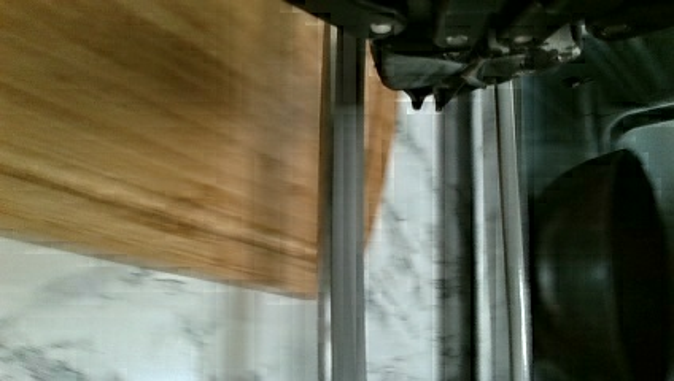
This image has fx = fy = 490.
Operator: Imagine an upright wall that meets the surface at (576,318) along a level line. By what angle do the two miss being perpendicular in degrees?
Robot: roughly 79°
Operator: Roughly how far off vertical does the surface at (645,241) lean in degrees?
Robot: roughly 64°
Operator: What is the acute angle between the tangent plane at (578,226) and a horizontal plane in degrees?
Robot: roughly 77°
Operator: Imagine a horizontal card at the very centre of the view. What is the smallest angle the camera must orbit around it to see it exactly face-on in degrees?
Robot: roughly 46°
